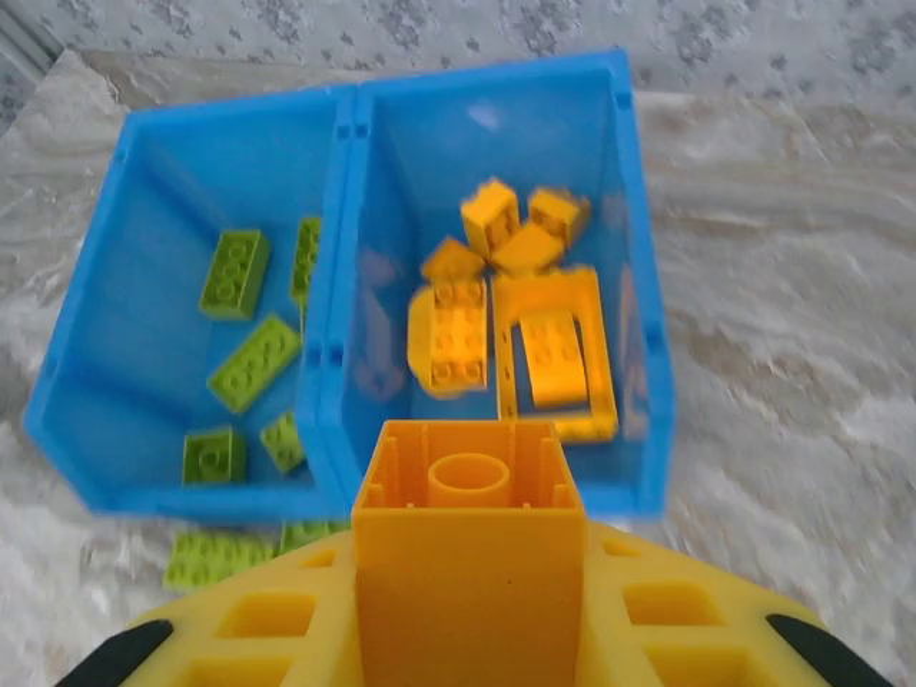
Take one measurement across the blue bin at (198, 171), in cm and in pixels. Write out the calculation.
Physical size ≈ 24.3 cm
Edge pixels: (183, 517), (193, 107)
Size in pixels = √((193 - 183)² + (517 - 107)²) = 410 px
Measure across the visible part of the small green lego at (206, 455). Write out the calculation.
Physical size ≈ 3.7 cm
Edge pixels: (183, 455), (245, 455)
Size in pixels = 245 - 183 = 62 px
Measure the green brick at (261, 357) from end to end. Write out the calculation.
Physical size ≈ 6.6 cm
Edge pixels: (221, 402), (289, 327)
Size in pixels = √((289 - 221)² + (402 - 327)²) = 101 px
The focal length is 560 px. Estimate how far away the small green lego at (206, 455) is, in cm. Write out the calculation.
Depth = focal length · physical size / size in pixels = 560 · 3.7 / 62 = 33.4 cm
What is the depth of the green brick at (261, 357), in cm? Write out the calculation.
Depth = focal length · physical size / size in pixels = 560 · 6.6 / 101 = 36.6 cm
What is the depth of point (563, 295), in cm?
34.5
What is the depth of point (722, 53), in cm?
40.6
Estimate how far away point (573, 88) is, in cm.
31.0
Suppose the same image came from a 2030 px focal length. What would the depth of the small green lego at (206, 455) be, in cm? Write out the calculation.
Depth = focal length · physical size / size in pixels = 2030 · 3.7 / 62 = 121.1 cm
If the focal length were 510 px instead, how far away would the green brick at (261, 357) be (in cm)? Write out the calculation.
Depth = focal length · physical size / size in pixels = 510 · 6.6 / 101 = 33.3 cm
